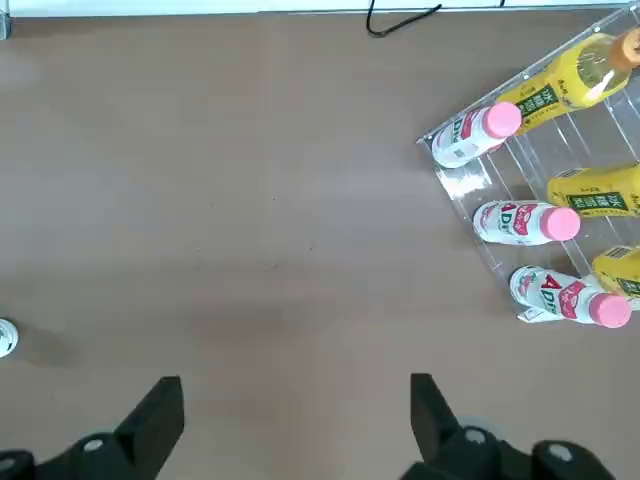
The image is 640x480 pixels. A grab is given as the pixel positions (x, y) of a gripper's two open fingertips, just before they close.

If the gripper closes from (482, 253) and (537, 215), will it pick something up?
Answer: No

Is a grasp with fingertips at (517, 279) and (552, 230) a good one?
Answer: No

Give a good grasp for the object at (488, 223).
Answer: [[539, 197], [546, 251]]

